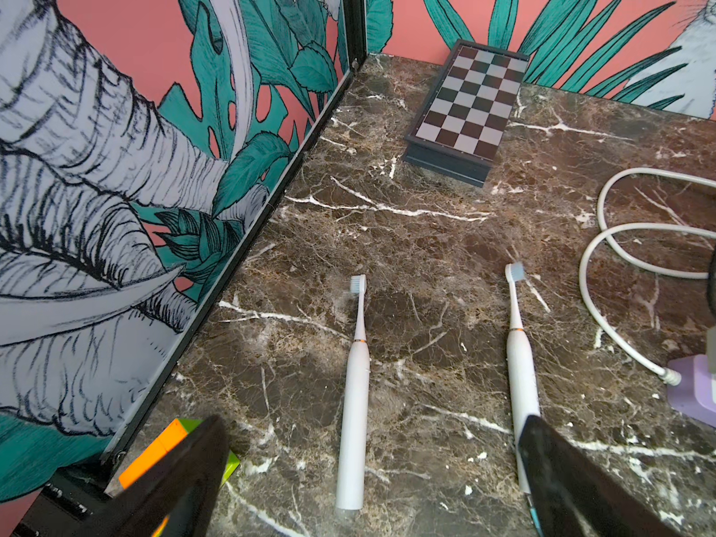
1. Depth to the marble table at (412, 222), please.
40.3 cm
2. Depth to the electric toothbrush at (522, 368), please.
29.6 cm
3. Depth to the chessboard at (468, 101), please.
44.0 cm
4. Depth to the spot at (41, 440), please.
29.0 cm
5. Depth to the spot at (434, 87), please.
45.8 cm
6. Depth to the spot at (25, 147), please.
21.0 cm
